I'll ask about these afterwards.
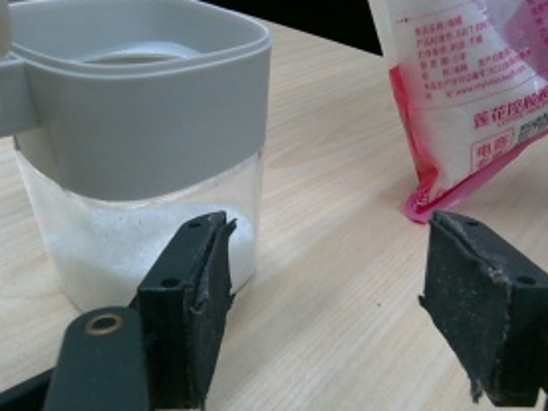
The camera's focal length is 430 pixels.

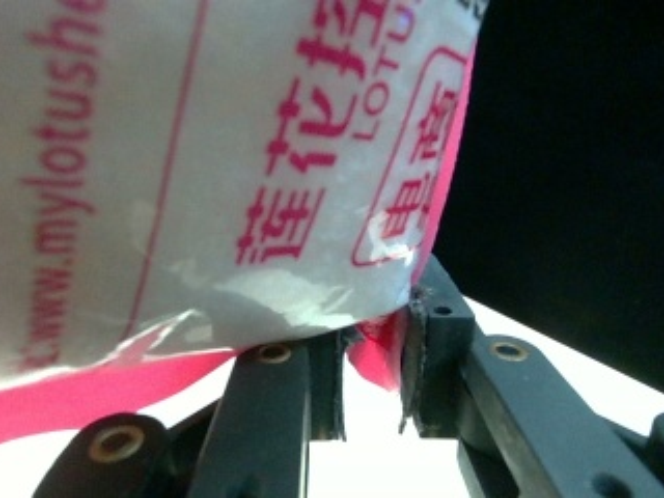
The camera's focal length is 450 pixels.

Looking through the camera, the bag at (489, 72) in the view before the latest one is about 20.8cm away.
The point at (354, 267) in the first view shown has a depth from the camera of 20.6cm.
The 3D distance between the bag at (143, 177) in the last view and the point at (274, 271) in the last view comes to 2.2cm.
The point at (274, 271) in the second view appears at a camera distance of 6.1cm.
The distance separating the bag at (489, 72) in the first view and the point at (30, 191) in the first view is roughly 20.6cm.
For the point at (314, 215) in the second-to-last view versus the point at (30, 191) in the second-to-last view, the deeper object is the point at (314, 215) in the second-to-last view.
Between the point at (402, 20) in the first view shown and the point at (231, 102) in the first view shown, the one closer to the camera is the point at (231, 102) in the first view shown.
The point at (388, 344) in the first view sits 17.1cm from the camera.
